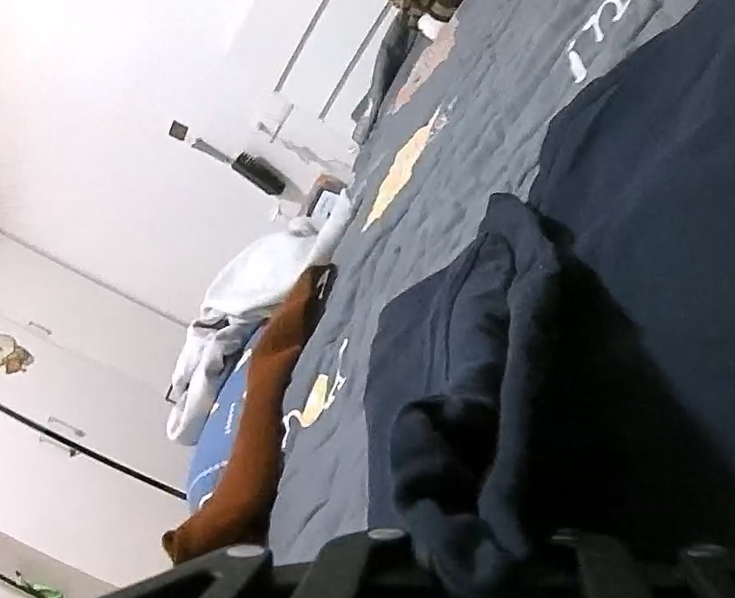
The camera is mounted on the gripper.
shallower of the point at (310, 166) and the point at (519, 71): point at (519, 71)
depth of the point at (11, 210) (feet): 7.8
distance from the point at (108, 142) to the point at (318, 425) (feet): 6.2
